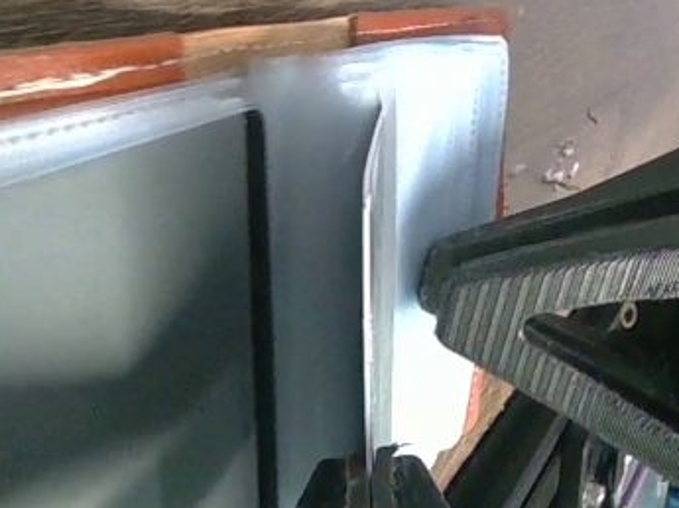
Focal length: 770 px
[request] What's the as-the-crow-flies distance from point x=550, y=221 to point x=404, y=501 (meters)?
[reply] 0.084
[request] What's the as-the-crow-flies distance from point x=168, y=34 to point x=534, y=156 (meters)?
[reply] 0.152
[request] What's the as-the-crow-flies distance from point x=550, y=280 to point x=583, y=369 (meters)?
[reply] 0.021
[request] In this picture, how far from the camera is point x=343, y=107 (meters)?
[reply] 0.116
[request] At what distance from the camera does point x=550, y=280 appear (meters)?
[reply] 0.133
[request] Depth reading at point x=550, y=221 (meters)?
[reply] 0.148
